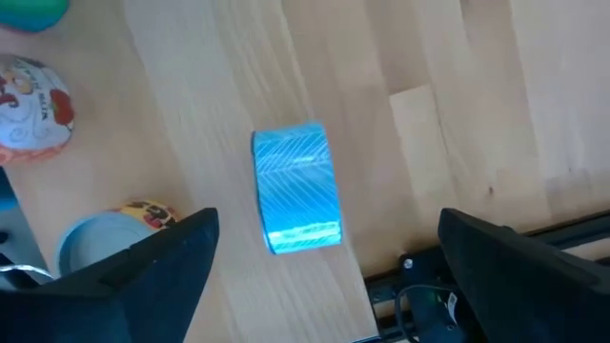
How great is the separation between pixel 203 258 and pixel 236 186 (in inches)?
4.00

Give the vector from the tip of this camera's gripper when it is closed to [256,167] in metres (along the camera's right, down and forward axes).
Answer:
(-0.031, -0.020, 0.021)

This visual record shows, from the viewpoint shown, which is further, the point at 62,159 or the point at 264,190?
the point at 62,159

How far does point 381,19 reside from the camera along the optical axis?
31.7 centimetres

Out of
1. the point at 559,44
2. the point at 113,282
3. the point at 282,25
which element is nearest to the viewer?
the point at 113,282

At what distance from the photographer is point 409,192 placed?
13.52 inches

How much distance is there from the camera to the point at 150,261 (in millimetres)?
67

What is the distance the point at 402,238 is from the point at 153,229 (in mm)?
270

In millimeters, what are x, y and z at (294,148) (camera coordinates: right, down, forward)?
(-5, -10, 133)

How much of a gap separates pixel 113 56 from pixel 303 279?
0.589ft

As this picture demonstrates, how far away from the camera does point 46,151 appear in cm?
17.7

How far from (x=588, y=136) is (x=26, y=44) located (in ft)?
1.624

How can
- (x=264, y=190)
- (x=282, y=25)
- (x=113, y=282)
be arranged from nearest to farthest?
(x=113, y=282)
(x=264, y=190)
(x=282, y=25)

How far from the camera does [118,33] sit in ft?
0.592

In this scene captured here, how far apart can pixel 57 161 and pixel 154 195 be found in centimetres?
6.4

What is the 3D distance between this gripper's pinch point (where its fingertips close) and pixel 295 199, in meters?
0.025

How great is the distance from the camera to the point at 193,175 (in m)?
0.192

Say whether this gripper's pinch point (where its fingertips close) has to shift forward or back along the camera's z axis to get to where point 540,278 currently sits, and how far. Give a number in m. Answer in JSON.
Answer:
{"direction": "back", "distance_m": 0.042}

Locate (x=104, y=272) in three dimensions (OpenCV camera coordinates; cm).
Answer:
(-4.0, 2.0, 6.2)

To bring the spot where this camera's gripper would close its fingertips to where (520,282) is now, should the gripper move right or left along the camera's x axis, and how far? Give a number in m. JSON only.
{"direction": "right", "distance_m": 0.040}

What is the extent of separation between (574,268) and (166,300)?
3.63 inches

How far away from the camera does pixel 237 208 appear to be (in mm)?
194

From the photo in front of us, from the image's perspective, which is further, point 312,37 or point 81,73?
point 312,37

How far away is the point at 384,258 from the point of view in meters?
0.355

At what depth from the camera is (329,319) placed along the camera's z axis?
0.205 metres

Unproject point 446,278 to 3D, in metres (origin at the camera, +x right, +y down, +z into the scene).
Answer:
(0.148, 0.113, 0.323)
